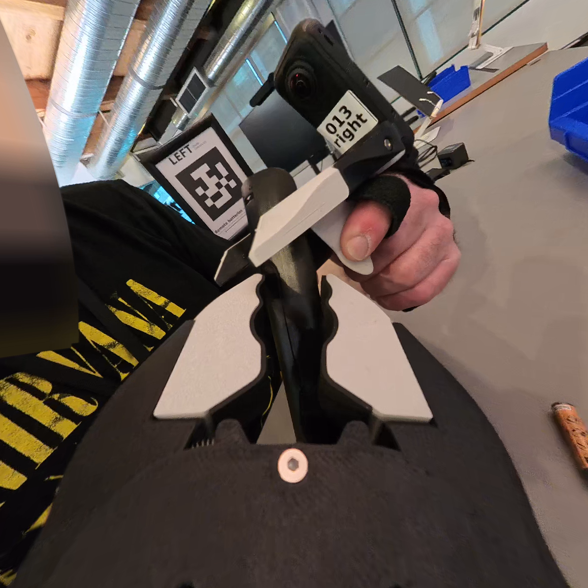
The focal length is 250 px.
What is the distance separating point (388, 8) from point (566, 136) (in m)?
4.982

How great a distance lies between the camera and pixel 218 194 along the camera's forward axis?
739 millimetres

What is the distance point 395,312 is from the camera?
324 mm

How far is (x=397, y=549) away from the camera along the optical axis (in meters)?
0.040

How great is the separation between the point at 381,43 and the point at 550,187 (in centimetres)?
498.4

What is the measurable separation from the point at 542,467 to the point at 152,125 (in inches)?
262.58

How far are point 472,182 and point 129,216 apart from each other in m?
0.601

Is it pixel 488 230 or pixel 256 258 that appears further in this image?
pixel 488 230

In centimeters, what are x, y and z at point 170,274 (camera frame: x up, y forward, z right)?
(2.8, 34.9, -17.5)

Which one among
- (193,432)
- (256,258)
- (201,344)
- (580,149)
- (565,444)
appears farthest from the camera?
(580,149)

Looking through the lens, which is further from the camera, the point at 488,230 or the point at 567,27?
the point at 567,27

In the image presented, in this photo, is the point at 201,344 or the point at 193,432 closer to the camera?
the point at 193,432

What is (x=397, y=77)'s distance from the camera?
3.890ft

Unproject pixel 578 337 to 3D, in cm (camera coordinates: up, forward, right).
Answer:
(-3.3, 18.6, 21.4)

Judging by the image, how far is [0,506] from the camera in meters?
0.189

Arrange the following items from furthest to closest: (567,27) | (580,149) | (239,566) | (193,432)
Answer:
(567,27) > (580,149) > (193,432) > (239,566)

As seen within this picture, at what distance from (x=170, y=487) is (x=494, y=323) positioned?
28.3 cm

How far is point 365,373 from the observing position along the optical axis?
0.074m

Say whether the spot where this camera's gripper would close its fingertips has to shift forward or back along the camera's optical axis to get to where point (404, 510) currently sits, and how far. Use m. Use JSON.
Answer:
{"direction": "back", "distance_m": 0.100}

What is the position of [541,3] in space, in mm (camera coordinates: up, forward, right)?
(3476, 2952, 2963)

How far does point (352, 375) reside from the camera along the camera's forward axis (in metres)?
0.073

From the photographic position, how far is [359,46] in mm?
3747

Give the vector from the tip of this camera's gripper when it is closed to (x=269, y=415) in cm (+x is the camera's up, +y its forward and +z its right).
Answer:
(-16.6, 17.5, -3.2)

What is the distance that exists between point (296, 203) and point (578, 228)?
0.332m

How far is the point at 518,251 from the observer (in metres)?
0.281

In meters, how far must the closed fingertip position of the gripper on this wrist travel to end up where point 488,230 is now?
0.338

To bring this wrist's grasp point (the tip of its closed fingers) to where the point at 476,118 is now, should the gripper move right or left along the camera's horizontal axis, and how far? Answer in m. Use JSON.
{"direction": "right", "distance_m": 0.740}
